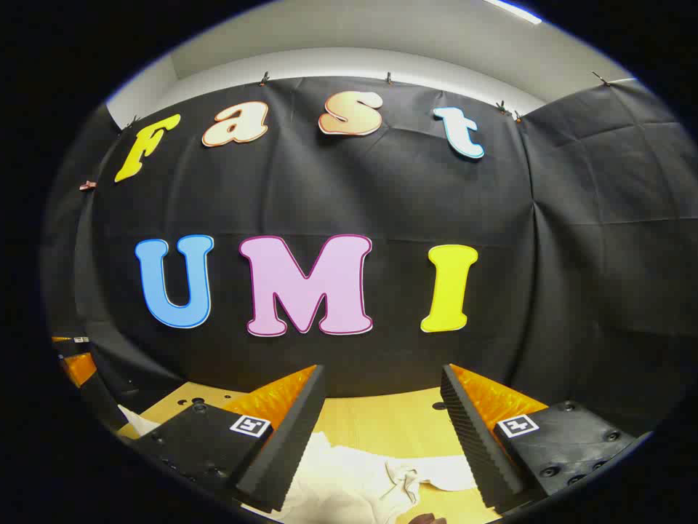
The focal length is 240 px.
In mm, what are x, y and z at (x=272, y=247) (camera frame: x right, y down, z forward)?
(-213, -45, 622)

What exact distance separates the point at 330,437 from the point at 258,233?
2.312 ft

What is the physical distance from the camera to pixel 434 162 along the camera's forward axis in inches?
27.38

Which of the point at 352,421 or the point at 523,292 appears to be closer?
the point at 352,421

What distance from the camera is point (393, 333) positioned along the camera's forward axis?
682 millimetres

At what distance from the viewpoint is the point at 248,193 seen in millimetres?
678

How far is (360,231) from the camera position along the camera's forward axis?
25.90 inches

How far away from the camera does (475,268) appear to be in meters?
0.687

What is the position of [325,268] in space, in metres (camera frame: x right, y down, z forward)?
(-0.065, 0.019, 0.634)

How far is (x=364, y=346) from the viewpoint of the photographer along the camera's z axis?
67.9cm

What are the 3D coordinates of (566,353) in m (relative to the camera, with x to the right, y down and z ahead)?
(0.718, 0.351, 0.463)

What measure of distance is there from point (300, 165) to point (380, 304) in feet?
1.779

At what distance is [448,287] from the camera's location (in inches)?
26.58

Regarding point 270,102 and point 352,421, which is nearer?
point 352,421

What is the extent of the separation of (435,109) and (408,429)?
1.341 metres

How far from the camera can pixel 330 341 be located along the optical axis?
668mm

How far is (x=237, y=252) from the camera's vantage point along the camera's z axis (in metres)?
0.644

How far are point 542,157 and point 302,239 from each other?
3.492 ft

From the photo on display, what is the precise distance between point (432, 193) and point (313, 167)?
0.389 m

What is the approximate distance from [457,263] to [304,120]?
79.6cm
